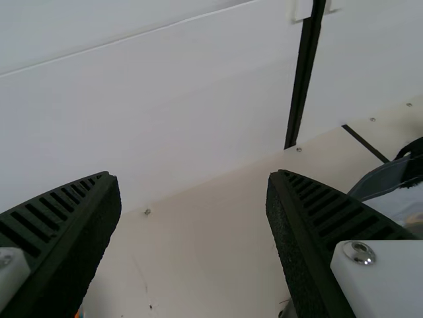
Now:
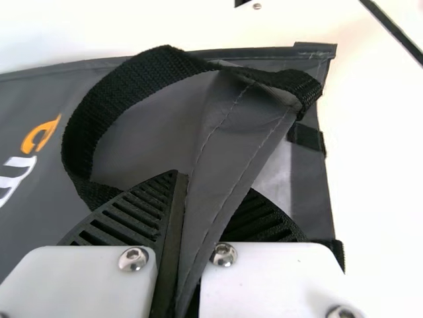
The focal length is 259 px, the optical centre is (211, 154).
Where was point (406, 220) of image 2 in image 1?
out of view
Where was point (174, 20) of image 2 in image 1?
[246, 156]
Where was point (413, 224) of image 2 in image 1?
out of view
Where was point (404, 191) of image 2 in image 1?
out of view
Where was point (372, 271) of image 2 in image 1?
out of view
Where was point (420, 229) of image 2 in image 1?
out of view
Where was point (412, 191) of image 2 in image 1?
out of view
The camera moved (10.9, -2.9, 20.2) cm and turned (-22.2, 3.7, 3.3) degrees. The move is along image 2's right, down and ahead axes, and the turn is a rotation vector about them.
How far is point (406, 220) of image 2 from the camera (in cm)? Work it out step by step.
In image 1: out of view, so can't triangulate
Estimated depth ≈ 33.3 cm
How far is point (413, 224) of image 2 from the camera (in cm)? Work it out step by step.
In image 1: out of view, so can't triangulate
Estimated depth ≈ 33.1 cm
